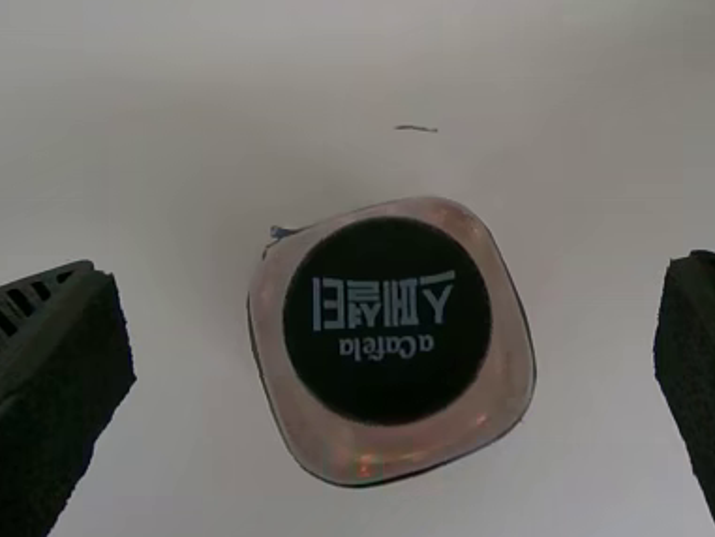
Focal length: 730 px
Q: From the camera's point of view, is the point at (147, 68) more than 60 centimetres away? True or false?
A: False
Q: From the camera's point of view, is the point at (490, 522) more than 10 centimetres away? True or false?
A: True
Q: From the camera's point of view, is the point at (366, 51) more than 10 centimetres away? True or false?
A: True
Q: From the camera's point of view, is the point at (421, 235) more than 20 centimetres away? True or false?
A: False
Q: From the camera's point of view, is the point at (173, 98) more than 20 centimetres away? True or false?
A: True
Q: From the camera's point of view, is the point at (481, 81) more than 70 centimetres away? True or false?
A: False
